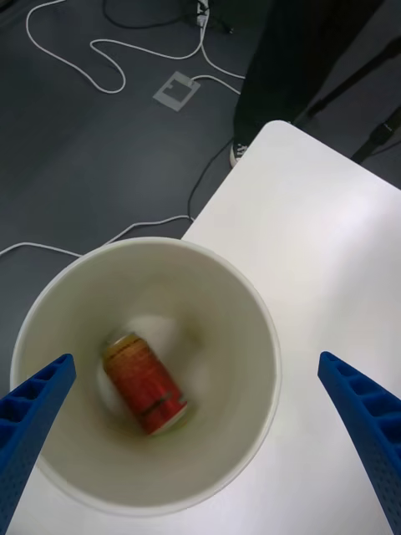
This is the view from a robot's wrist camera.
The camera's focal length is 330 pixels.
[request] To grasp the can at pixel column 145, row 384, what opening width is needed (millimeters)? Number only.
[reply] 56
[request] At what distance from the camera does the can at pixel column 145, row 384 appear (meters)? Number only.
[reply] 0.353
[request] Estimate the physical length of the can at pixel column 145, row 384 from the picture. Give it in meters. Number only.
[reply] 0.107
